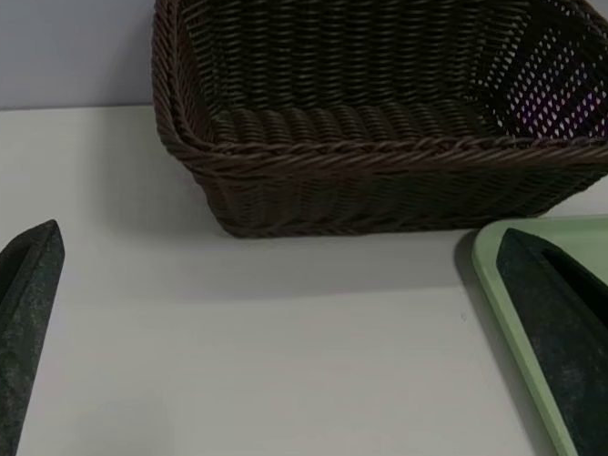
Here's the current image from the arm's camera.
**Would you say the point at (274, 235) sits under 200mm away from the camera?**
No

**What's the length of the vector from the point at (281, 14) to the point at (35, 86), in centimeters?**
20.8

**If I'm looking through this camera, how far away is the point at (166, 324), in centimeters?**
34.1

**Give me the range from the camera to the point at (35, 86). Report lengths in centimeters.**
46.4

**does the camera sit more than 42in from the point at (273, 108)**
No

